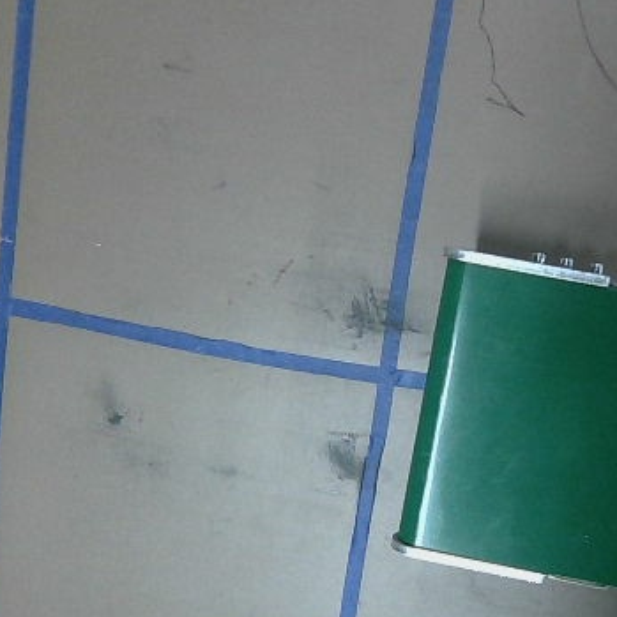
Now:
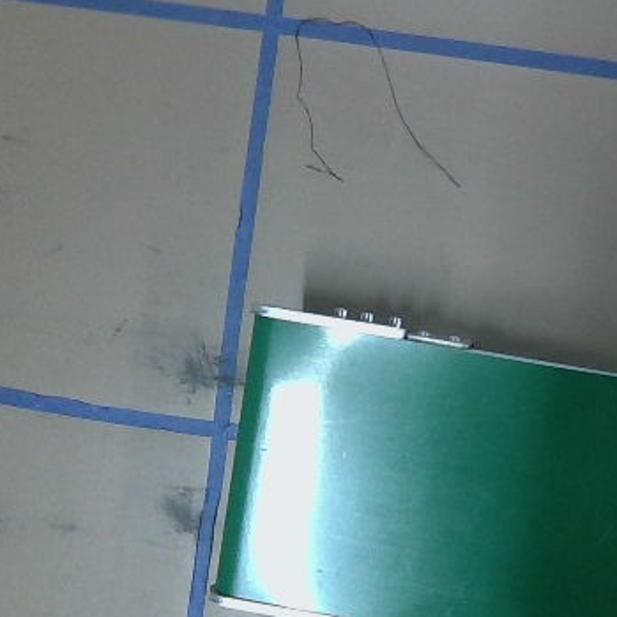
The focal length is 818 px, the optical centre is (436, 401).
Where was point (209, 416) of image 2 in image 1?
[375, 361]
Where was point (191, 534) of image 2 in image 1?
[354, 481]
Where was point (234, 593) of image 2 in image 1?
[416, 542]
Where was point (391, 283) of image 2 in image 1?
[572, 225]
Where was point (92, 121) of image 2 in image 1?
[258, 48]
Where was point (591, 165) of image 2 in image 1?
out of view
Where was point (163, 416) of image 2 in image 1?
[328, 361]
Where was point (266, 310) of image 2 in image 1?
[462, 254]
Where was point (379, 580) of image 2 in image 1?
[570, 535]
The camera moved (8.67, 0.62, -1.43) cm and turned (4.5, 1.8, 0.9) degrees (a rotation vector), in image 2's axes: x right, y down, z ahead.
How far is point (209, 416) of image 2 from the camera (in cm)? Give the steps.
Same point in image 1: (375, 361)
Lens distortion: small
Without the rotation = (375, 361) rotated by (-4.5, -1.8, -0.9) degrees = (349, 426)
Shift in x = 349 - 209 = 140 px
Pixels from centre = 349 - 436 = -87 px
Depth = (focal length × move right - pixels from centre × move ahead) / shift = (818 × 8.67 - (-87) × (-1.43)) / 140 = (7092.06 - 124.41) / 140 = 6967.65 / 140 = 49.8 cm
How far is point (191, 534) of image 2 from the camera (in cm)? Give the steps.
Same point in image 1: (354, 481)
Lens distortion: small
Without the rotation = (354, 481) rotated by (-4.5, -1.8, -0.9) degrees = (329, 548)
Shift in x = 329 - 191 = 138 px
Pixels from centre = 329 - 436 = -107 px
Depth = (focal length × move right - pixels from centre × move ahead) / shift = (818 × 8.67 - (-107) × (-1.43)) / 138 = (7092.06 - 153.01) / 138 = 6939.05 / 138 = 50.3 cm
